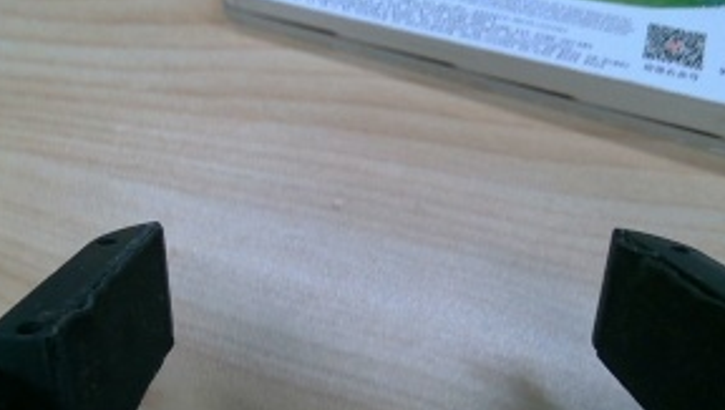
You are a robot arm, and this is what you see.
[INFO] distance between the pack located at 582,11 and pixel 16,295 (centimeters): 16.2
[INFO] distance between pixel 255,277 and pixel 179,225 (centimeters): 2.4
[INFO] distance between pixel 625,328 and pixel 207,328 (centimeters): 8.2
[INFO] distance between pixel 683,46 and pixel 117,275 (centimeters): 14.7
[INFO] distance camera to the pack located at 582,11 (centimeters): 15.6
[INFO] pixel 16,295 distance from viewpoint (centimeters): 12.1
